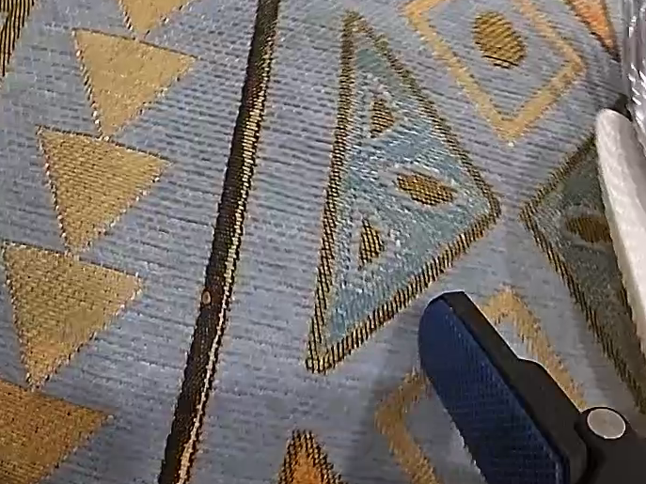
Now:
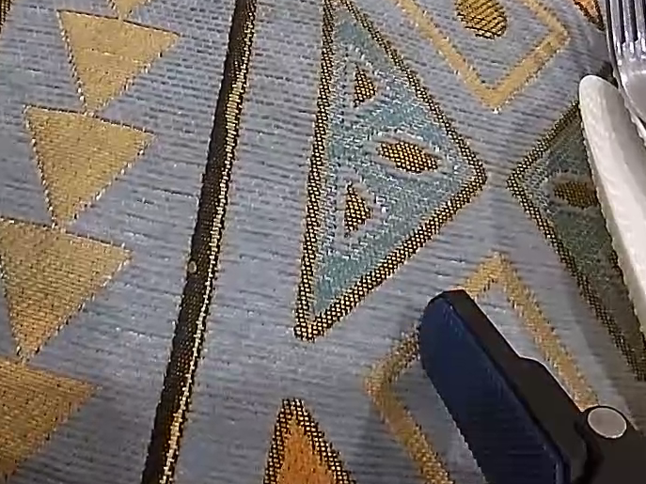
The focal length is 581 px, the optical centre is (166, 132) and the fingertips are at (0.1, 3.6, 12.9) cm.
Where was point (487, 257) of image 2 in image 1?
[498, 291]
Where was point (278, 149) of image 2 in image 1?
[295, 180]
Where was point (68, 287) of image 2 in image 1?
[79, 315]
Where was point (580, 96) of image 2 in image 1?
[595, 130]
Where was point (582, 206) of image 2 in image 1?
[593, 241]
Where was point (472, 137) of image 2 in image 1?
[487, 170]
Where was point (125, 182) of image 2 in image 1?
[140, 210]
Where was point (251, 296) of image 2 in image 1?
[264, 328]
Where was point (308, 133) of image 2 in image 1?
[325, 164]
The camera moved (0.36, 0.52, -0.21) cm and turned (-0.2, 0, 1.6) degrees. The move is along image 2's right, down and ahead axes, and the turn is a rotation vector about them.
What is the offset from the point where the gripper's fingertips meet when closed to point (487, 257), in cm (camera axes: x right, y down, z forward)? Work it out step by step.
In image 1: (498, 291)
Lens distortion: too large to triangulate
Depth ≈ 11.3 cm
Right of the camera ≈ 7.1 cm
Down from the camera ≈ 2.8 cm
From the fingertips = (right, down, depth) - fingertips = (7.1, 2.8, 11.3) - (0.1, 3.6, 12.9) = (7.0, -0.8, -1.6) cm
Would the fingertips close on that exact spot? no
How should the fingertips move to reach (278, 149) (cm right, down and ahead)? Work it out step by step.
In image 1: (295, 180)
Lens distortion: small
With the camera's turn undone = (295, 180) rotated by (0.2, 0, -1.6) degrees = (296, 174)
Shift in y = 174 - 149 = 25 px
Pixels from centre = 174 - 132 = 42 px
Depth = (focal length * move down - pixels from centre * move ahead) / shift = (581 * 0.52 - 42 * (-0.21)) / 25 = (302.12 - (-8.82)) / 25 = 310.94 / 25 = 12.4 cm
Right of the camera = (x - centre x) * depth / focal length = (278 - 166) * 12.4 / 581 = 2.4 cm
Down from the camera = (y - centre y) * depth / focal length = (149 - 132) * 12.4 / 581 = 0.4 cm
From the fingertips = (right, down, depth) - fingertips = (2.4, 0.4, 12.4) - (0.1, 3.6, 12.9) = (2.3, -3.2, -0.5) cm
Would the fingertips close on that exact spot? no
